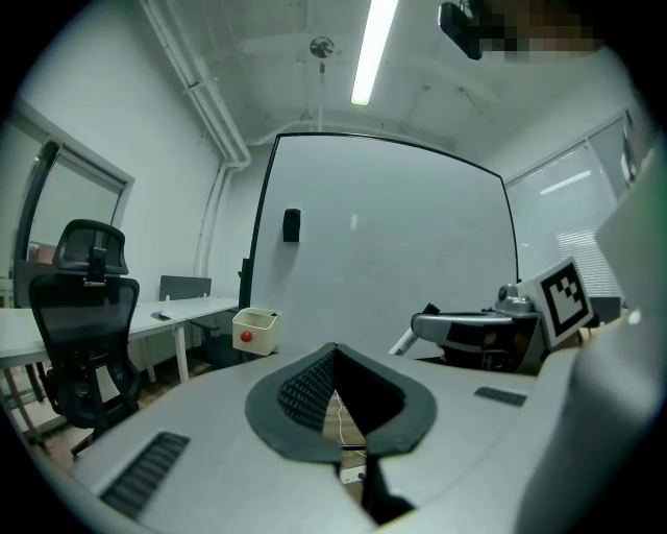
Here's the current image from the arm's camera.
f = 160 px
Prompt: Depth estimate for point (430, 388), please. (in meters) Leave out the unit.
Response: 0.049

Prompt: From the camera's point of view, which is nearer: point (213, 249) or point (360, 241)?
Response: point (360, 241)

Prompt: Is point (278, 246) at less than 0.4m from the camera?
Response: Nope

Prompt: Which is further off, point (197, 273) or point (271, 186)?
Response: point (197, 273)

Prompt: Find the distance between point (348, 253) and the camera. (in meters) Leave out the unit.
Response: 0.508

